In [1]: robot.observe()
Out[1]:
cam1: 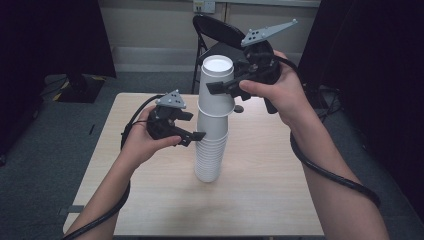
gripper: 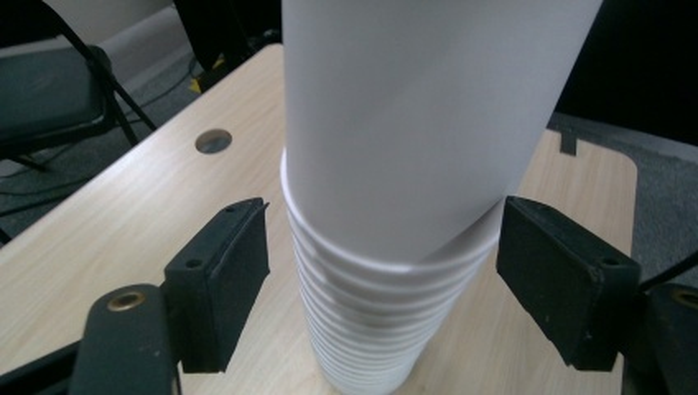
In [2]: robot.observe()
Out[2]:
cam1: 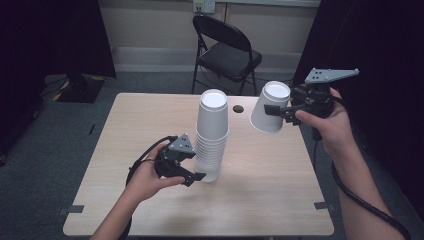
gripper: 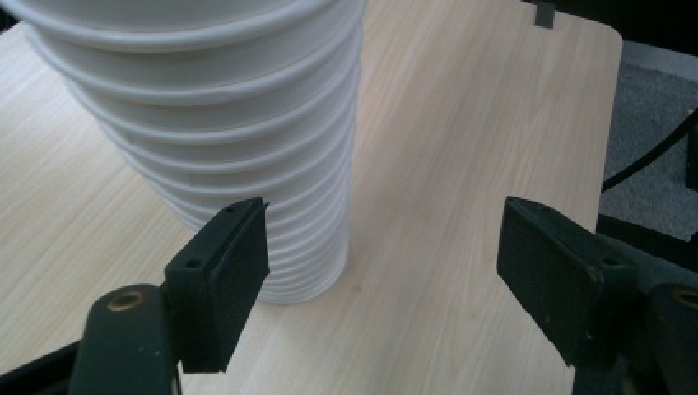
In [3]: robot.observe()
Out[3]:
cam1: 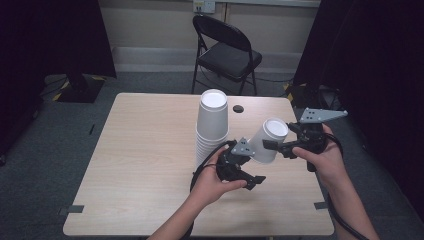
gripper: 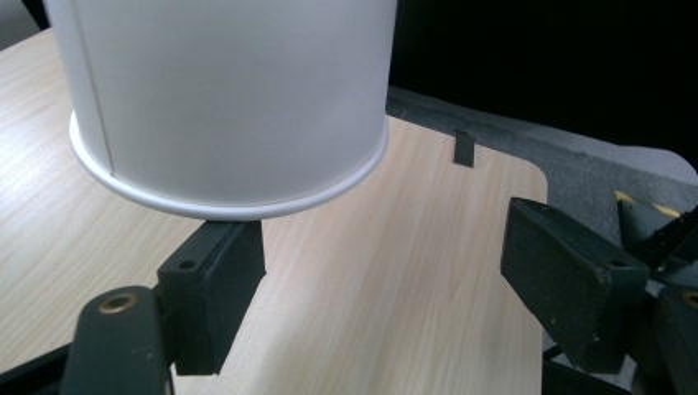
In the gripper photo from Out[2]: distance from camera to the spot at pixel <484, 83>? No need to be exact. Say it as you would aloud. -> thirty-five centimetres
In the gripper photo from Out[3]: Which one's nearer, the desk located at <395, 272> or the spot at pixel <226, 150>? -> the spot at pixel <226, 150>
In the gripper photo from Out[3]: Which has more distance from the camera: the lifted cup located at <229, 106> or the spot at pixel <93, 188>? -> the spot at pixel <93, 188>
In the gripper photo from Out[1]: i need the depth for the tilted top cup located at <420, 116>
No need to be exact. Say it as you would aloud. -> nine centimetres
